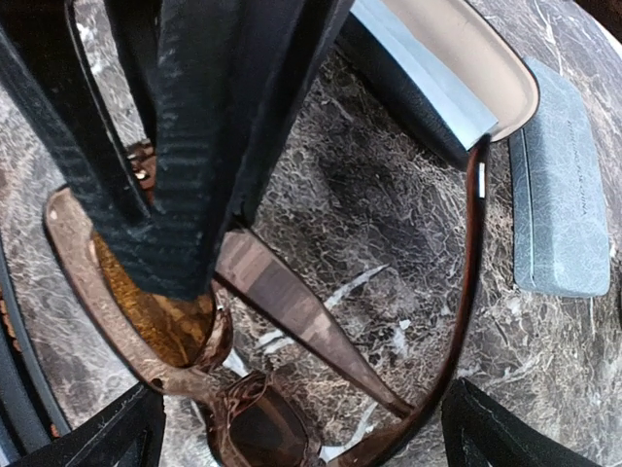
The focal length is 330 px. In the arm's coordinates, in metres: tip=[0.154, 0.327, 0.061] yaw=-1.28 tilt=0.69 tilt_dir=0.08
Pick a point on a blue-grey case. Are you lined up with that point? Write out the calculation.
Blue-grey case: pixel (560, 219)
Where the gripper would land, going straight down: (284, 373)
Offset right in the image: about 0.145 m
Offset up in the image: about 0.069 m
Image right, in the arm's axes = (cos(yaw), sin(yaw)) = (cos(-1.28), sin(-1.28)) = (0.287, -0.958)
Image up, in the arm's axes = (-sin(yaw), cos(yaw)) = (0.958, 0.287)
Move = offset right * image right + offset up * image up = 0.145 * (0.287, -0.958) + 0.069 * (0.958, 0.287) = (0.108, -0.119) m
New position = tip + move = (0.154, 0.327) + (0.108, -0.119) = (0.262, 0.208) m
Length of the move = sqrt(0.108^2 + (-0.119)^2) = 0.161 m
Lined up (within 0.02 m)? 0.161 >= 0.02, so no
